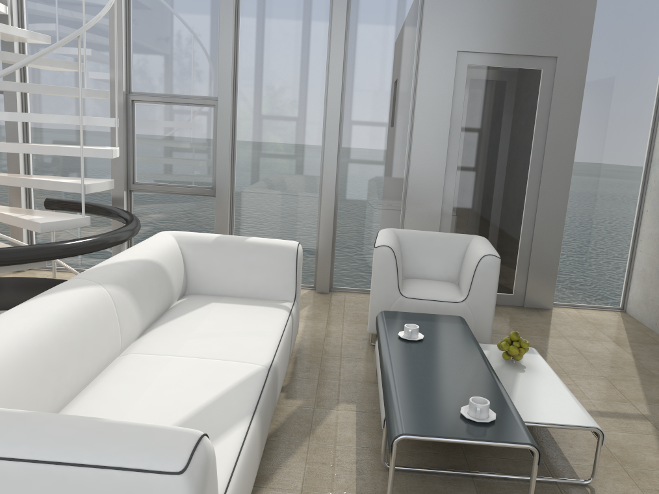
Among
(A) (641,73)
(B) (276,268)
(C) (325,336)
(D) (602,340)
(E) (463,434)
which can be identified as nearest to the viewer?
(E) (463,434)

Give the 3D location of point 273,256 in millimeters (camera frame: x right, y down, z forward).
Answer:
(-343, 58, 3563)

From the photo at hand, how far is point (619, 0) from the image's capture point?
15.2ft

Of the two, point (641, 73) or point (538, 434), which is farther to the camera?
point (641, 73)

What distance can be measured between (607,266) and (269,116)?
3.22m

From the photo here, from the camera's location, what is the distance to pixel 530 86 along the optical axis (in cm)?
471

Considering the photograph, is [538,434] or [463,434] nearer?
[463,434]

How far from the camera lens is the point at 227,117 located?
15.9 ft

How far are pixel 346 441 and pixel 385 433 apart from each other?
311mm

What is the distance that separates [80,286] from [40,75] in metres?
3.34

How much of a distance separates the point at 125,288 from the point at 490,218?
3267 mm

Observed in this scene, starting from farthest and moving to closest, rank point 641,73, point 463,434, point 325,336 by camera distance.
point 641,73 → point 325,336 → point 463,434

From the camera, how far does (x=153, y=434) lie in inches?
52.1

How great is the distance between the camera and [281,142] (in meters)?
4.97

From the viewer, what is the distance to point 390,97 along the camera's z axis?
4.86m

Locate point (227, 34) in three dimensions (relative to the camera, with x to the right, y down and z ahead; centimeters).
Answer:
(-83, -173, 471)

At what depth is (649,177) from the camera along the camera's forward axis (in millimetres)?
4835

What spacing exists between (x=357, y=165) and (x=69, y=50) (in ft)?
8.64

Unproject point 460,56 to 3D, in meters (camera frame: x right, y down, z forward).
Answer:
(1.06, -1.54, 4.67)

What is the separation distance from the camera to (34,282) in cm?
503

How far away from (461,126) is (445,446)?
2914mm

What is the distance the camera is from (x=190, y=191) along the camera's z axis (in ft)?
16.6

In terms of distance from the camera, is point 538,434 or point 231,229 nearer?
point 538,434
